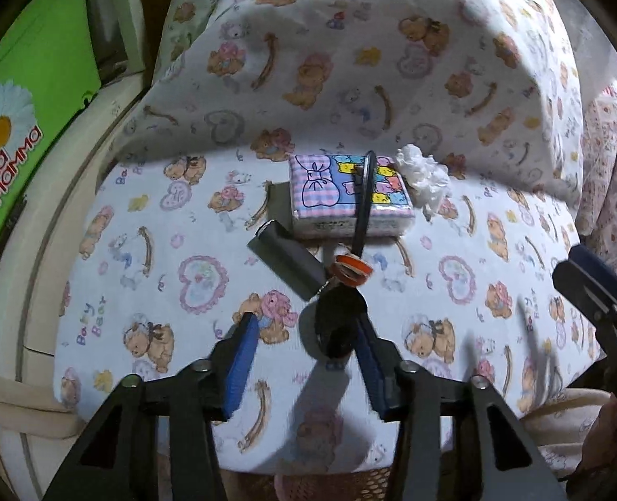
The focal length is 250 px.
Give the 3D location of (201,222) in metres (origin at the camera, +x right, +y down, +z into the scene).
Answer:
(-0.071, -0.019, 0.152)

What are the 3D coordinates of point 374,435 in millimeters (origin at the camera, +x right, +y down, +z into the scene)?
(36, 98, 102)

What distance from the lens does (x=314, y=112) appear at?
0.547 feet

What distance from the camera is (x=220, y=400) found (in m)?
0.061

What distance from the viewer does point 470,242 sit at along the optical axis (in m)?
0.164

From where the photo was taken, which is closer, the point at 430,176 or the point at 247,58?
the point at 247,58

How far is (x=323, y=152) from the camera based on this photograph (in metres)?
0.188

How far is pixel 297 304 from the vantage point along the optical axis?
0.439 ft

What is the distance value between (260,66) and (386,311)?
0.557ft

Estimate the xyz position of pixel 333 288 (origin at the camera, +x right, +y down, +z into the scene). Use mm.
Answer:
(13, 19, 126)

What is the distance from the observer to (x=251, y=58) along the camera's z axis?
0.118 metres

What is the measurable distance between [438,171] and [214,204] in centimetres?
17.1

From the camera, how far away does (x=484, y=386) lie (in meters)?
0.058

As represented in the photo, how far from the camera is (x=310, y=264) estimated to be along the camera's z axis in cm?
13.4

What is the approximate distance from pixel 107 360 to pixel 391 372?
157 mm

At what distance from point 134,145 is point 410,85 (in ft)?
0.726

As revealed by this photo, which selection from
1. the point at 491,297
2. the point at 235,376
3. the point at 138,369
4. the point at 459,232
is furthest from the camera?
the point at 459,232

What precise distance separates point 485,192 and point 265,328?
0.230m

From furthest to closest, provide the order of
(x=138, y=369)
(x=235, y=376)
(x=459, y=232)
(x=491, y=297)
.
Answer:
(x=459, y=232), (x=491, y=297), (x=138, y=369), (x=235, y=376)

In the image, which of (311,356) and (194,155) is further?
(194,155)

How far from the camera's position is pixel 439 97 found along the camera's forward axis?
144 millimetres

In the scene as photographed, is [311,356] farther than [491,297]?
No

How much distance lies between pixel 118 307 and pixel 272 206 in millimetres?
123
